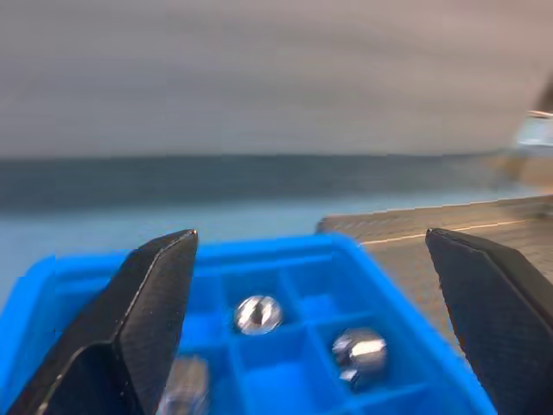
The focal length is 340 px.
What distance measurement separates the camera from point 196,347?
7.82 inches

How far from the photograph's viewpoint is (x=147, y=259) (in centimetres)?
7.5

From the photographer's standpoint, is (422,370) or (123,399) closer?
(123,399)

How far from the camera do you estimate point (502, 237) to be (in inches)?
17.86

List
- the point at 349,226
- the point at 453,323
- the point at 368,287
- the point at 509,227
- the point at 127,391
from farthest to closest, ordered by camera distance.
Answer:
the point at 509,227, the point at 349,226, the point at 368,287, the point at 453,323, the point at 127,391

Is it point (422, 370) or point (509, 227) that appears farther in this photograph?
point (509, 227)

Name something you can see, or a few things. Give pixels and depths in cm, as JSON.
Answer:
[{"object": "metal rollers", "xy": [257, 313], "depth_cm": 24.3}]

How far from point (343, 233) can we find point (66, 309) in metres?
0.271

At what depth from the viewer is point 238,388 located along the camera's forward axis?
0.604 ft

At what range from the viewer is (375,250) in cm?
38.4

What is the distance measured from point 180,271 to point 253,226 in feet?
1.001

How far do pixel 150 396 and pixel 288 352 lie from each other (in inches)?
6.59

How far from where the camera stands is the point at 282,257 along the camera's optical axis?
0.262 meters

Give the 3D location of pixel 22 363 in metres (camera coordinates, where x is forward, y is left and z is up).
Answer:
(0.167, 0.126, -0.077)

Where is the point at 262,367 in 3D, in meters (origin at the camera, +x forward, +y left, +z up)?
(0.217, 0.009, -0.102)

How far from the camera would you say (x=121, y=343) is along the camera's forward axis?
58mm

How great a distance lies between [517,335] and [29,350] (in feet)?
0.703

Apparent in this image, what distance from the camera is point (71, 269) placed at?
0.700ft
